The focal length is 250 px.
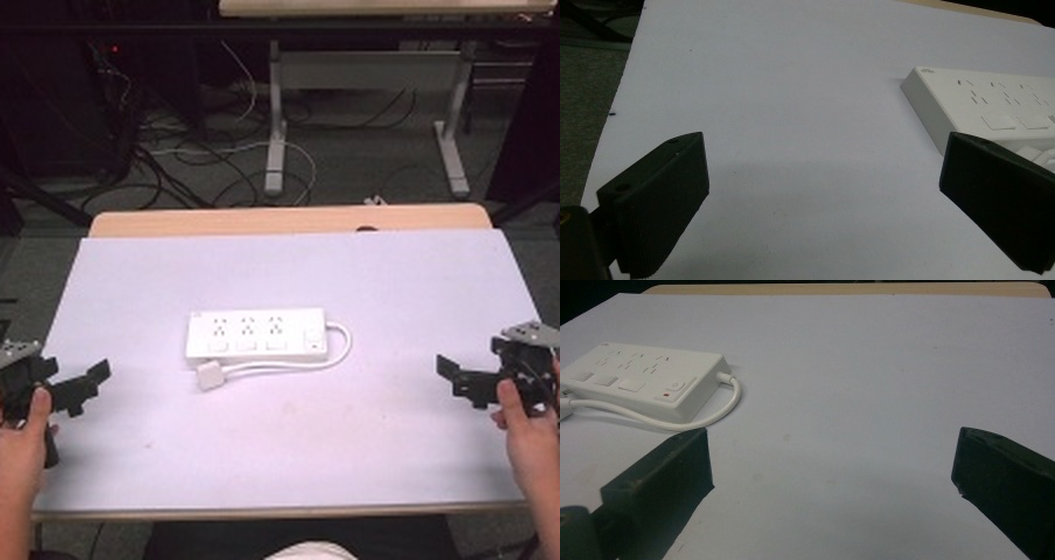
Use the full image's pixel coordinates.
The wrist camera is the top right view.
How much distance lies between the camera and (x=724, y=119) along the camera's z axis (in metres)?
0.177

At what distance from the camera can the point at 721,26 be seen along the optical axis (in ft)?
0.779

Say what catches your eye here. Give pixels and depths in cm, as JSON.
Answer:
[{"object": "strip", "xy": [992, 107], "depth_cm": 22.3}]

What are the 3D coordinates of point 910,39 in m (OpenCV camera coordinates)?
(0.132, -0.130, 0.322)

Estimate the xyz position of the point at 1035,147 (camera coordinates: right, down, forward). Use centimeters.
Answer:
(20.2, 0.6, 22.3)

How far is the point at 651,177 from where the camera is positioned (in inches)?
2.53

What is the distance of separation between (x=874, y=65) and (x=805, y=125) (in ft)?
0.400

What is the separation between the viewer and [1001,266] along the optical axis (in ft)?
0.530

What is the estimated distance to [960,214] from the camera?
0.178 meters

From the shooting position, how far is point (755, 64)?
218 millimetres

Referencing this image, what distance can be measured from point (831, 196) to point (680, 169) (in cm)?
10.5

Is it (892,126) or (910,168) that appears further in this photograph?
(892,126)

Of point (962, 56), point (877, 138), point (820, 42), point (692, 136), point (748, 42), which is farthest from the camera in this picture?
point (962, 56)

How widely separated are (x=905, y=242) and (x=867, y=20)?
10.80 inches

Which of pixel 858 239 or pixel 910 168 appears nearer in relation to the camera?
pixel 858 239

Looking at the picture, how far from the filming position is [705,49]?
21.4 centimetres

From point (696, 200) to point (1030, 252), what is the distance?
98 millimetres

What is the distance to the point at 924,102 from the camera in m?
0.225
